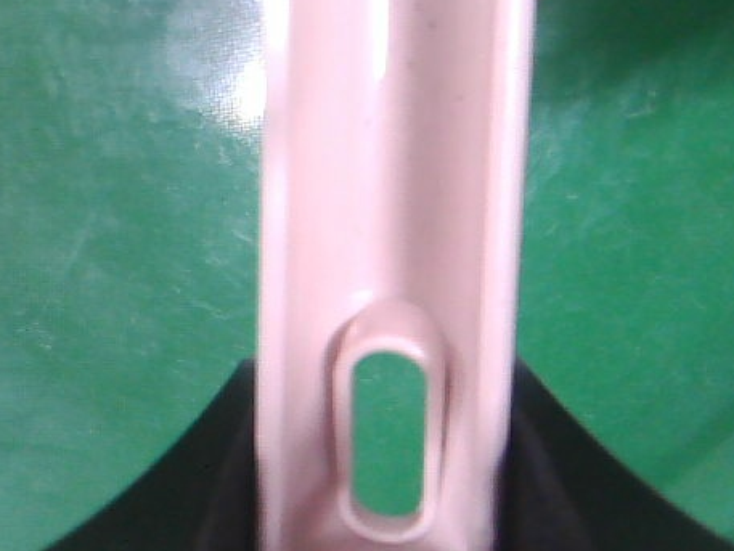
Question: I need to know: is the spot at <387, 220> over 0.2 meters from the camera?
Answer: No

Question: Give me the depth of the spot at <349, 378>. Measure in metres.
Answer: Around 0.107 meters

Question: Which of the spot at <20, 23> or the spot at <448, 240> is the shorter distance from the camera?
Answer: The spot at <448, 240>

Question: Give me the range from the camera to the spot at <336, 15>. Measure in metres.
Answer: Around 0.107 meters

